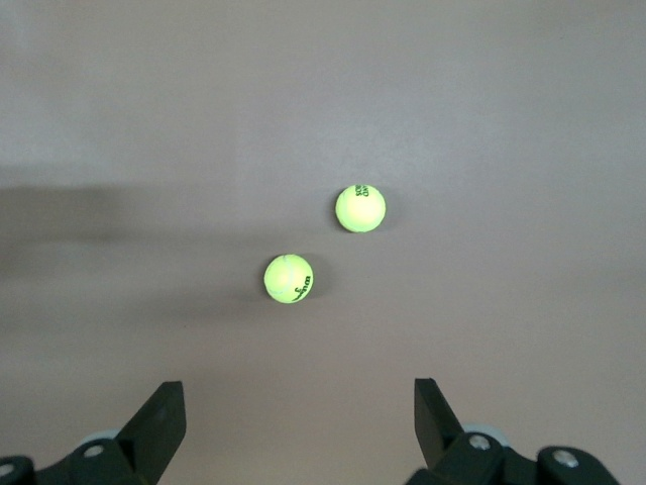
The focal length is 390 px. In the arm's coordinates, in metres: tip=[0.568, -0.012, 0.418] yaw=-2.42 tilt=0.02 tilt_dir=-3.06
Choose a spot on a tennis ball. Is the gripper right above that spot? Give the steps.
Tennis ball: pixel (288, 275)
Going straight down, the gripper lands at: (311, 249)
Offset right in the image ≈ -0.032 m
Offset up in the image ≈ -0.027 m
Image right, in the arm's axes = (cos(yaw), sin(yaw)) = (cos(-2.42), sin(-2.42)) = (-0.751, -0.661)
Image up, in the arm's axes = (-sin(yaw), cos(yaw)) = (0.661, -0.751)
Move = offset right × image right + offset up × image up = -0.032 × (-0.751, -0.661) + (-0.027) × (0.661, -0.751) = (0.006, 0.041) m
New position = tip + move = (0.568, -0.012) + (0.006, 0.041) = (0.574, 0.029) m
Distance to move = √(0.006² + 0.041²) = 0.041 m
Lined up (within 0.02 m)? 0.041 ≥ 0.02, so no
